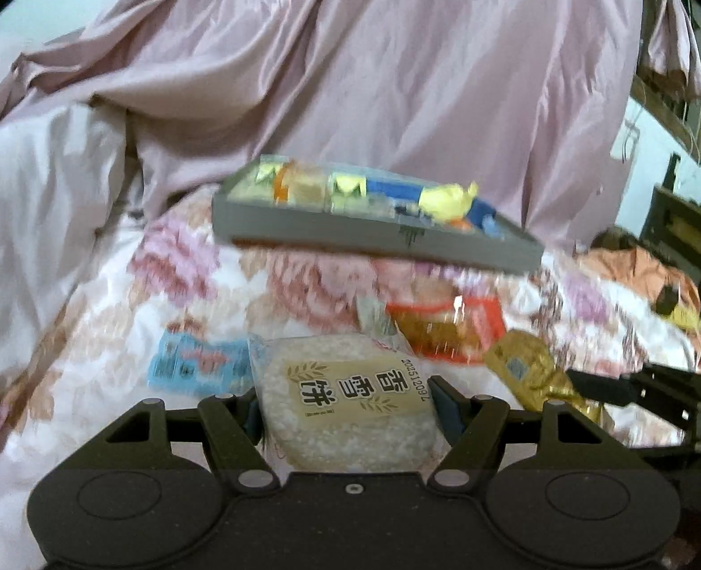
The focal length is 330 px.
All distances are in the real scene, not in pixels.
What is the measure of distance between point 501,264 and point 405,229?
0.385ft

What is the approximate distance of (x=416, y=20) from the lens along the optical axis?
0.47 m

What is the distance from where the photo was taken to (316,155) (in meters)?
0.56

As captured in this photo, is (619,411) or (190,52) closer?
(619,411)

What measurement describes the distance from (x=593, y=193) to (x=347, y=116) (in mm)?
661

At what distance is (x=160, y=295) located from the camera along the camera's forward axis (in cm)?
26.6

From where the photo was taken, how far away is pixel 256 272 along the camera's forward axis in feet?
1.02

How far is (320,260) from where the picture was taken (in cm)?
31.6

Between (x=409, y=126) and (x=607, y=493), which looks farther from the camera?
(x=409, y=126)

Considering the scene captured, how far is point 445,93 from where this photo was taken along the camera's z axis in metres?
0.51

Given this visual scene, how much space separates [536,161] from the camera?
2.127ft

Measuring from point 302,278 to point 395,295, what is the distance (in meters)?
0.09

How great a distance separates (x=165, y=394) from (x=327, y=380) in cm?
15.5

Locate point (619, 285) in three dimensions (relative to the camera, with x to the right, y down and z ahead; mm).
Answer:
(542, -9, 514)

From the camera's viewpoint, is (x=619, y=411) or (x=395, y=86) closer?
(x=619, y=411)

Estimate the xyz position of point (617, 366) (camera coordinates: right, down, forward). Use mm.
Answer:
(339, 98, 315)

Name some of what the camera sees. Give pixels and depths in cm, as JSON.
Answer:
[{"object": "rice cracker packet", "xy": [346, 404], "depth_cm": 11.3}, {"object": "floral bed", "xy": [105, 316], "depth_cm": 25.5}]

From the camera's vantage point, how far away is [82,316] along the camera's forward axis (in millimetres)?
240
